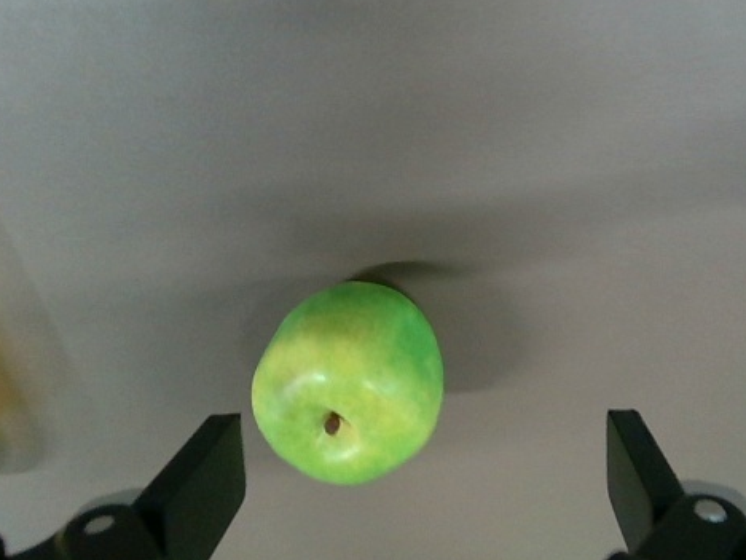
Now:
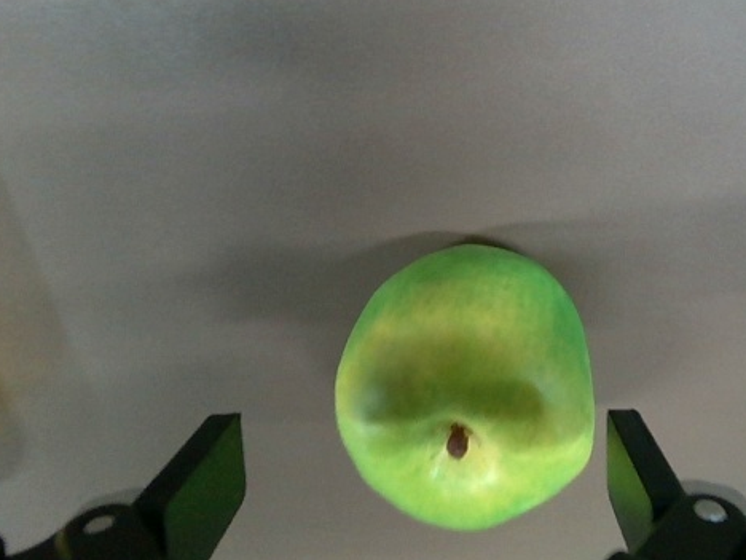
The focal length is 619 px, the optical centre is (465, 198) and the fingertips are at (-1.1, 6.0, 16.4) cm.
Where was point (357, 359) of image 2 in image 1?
[262, 370]
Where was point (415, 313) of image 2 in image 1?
[297, 337]
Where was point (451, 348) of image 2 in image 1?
[318, 361]
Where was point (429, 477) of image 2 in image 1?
[315, 448]
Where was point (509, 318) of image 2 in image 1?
[359, 338]
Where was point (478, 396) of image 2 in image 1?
[337, 392]
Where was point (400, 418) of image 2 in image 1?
[290, 409]
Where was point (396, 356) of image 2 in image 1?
[284, 367]
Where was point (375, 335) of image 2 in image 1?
[272, 353]
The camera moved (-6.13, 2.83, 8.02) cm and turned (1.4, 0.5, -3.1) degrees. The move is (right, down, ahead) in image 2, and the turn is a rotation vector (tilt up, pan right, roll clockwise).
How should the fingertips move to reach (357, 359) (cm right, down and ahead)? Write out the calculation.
Match in image 1: (262, 370)
Lens distortion: small
Without the rotation = (262, 370) rotated by (-1.4, -0.5, 3.1) degrees = (245, 375)
Disparity in x = 245 - 357 = -112 px
Pixels from centre = 245 - 465 = -220 px
Depth = (focal length · move right - pixels from centre · move ahead) / disparity = (619 · (-6.13) - (-220) · 8.02) / (-112) = (-3794.47 - (-1764.4)) / (-112) = -2030.07 / (-112) = 18.1 cm
Right of the camera = (x - centre x) · depth / focal length = (357 - 465) · 18.1 / 619 = -3.2 cm
Down from the camera = (y - centre y) · depth / focal length = (359 - 198) · 18.1 / 619 = 4.7 cm
Offset = (right, down, depth) - fingertips = (-3.2, 4.7, 18.1) - (-1.1, 6.0, 16.4) = (-2.1, -1.3, 1.7) cm
Is that point where the fingertips would close? no
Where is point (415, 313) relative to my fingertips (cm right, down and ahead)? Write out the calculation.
Match in image 1: (297, 337)
Lens distortion: small
Without the rotation = (297, 337) rotated by (-1.4, -0.5, 3.1) degrees = (282, 344)
Disparity in x = 282 - 415 = -133 px
Pixels from centre = 282 - 465 = -183 px
Depth = (focal length · move right - pixels from centre · move ahead) / disparity = (619 · (-6.13) - (-183) · 8.02) / (-133) = (-3794.47 - (-1467.66)) / (-133) = -2326.81 / (-133) = 17.5 cm
Right of the camera = (x - centre x) · depth / focal length = (415 - 465) · 17.5 / 619 = -1.4 cm
Down from the camera = (y - centre y) · depth / focal length = (313 - 198) · 17.5 / 619 = 3.3 cm
Offset = (right, down, depth) - fingertips = (-1.4, 3.3, 17.5) - (-1.1, 6.0, 16.4) = (-0.3, -2.7, 1.1) cm
Is that point where the fingertips would close? no
